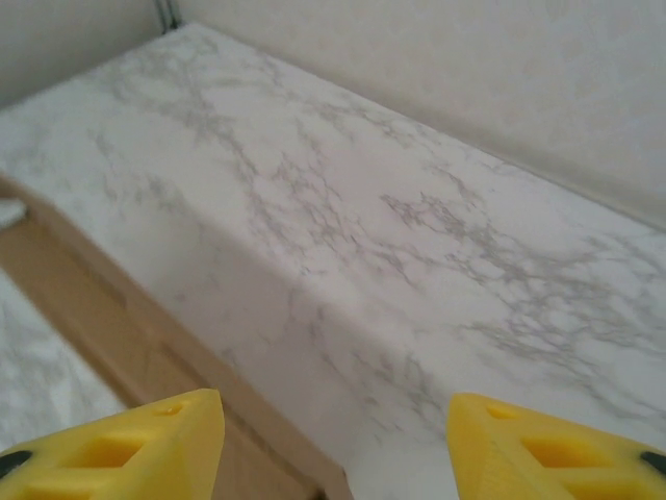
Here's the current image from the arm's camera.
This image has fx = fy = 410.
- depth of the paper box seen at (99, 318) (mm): 242
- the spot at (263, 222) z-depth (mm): 499
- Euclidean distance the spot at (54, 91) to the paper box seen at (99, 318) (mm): 594
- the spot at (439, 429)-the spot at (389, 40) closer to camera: spot at (439, 429)
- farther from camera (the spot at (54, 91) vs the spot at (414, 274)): spot at (54, 91)
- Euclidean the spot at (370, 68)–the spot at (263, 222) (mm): 319
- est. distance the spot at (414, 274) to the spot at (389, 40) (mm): 352
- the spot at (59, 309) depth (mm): 245
